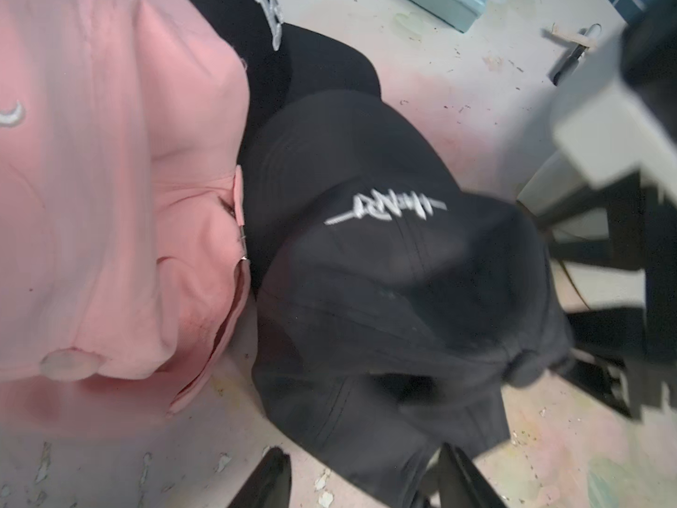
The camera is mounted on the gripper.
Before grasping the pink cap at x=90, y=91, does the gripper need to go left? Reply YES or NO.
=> YES
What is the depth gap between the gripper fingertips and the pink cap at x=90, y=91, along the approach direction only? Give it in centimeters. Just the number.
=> 5.6
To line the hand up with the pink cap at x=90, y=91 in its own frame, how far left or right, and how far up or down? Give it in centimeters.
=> left by 9.1; up by 9.2
